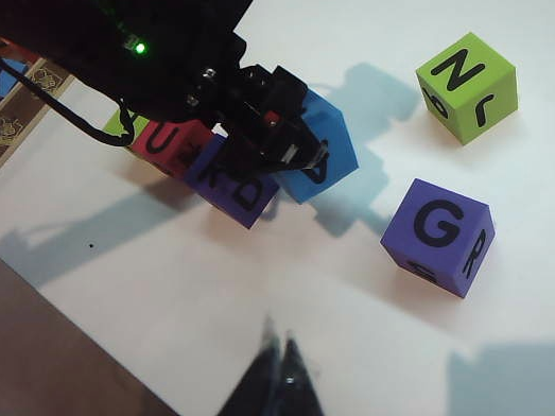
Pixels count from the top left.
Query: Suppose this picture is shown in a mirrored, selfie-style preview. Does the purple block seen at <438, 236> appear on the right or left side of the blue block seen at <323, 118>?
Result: left
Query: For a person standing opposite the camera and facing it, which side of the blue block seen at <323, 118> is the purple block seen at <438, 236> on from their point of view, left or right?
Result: left
